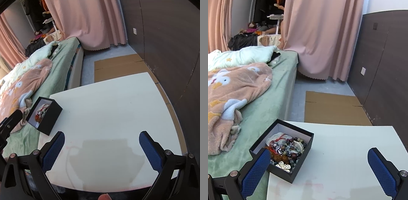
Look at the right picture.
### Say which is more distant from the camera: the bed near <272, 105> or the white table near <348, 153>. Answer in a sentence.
The bed is further away.

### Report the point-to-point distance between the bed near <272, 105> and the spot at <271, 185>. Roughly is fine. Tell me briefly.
Roughly 300mm.

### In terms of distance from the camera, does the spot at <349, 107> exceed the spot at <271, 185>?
yes

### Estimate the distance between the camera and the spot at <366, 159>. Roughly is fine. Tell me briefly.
Approximately 263mm.

